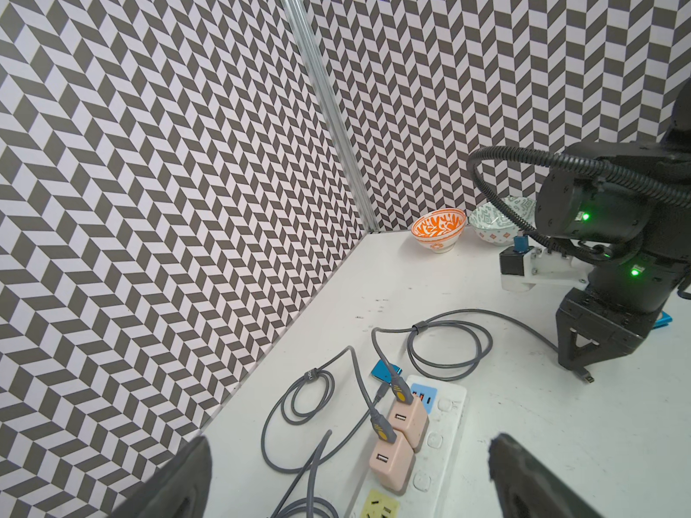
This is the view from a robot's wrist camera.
measured depth of the plug near 393,456 - 29.2cm
the white power strip camera depth - 29.3cm
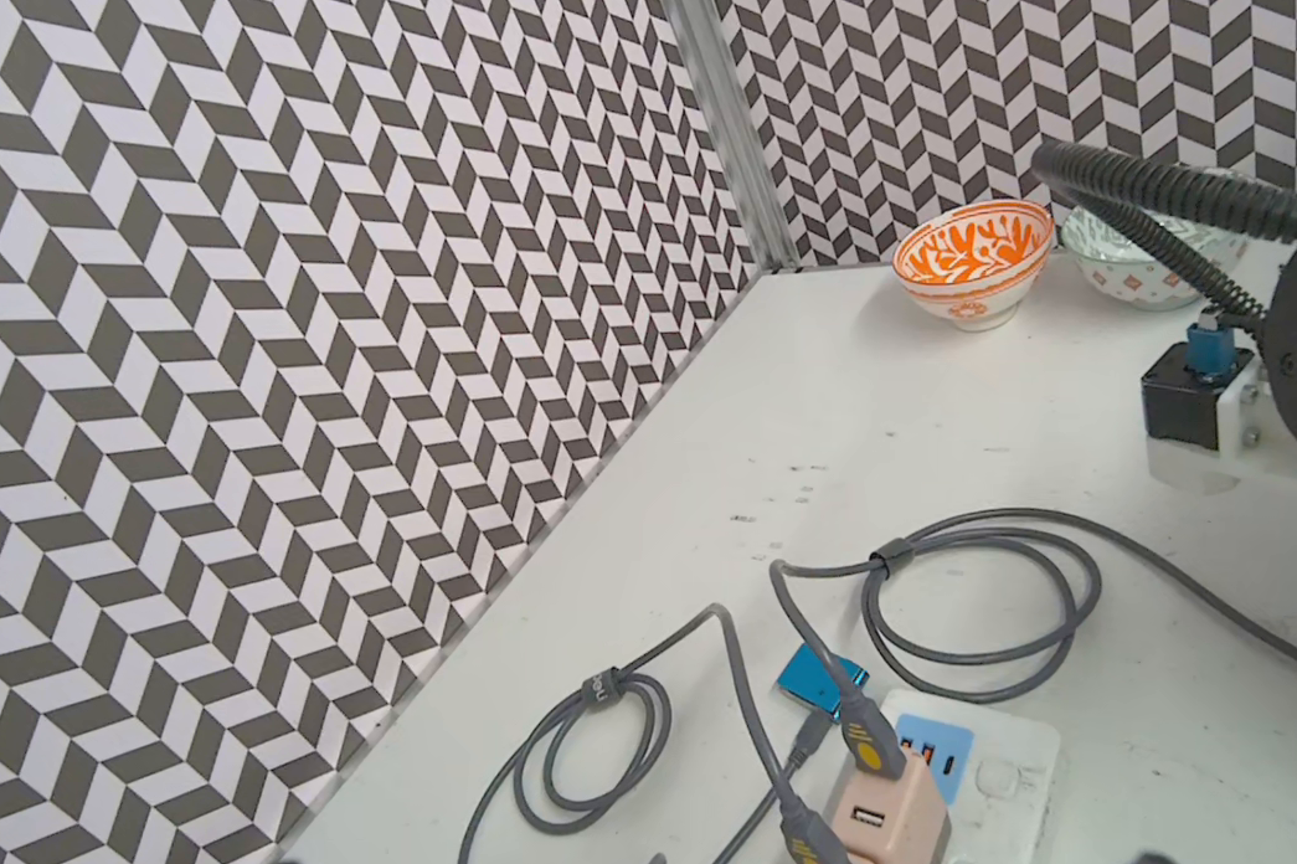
measured depth of the orange-patterned ceramic bowl - 62.5cm
the white power strip camera depth - 35.8cm
